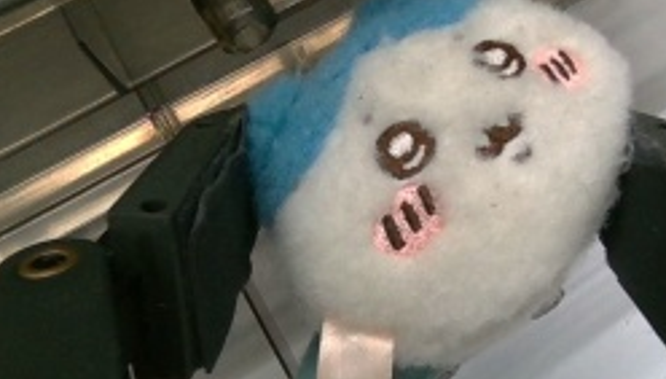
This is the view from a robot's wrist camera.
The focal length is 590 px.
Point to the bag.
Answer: I can't find the bag in this picture.
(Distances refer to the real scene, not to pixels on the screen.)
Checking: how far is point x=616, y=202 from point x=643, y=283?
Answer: Around 0.5 in, point to point.
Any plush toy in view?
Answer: Yes.
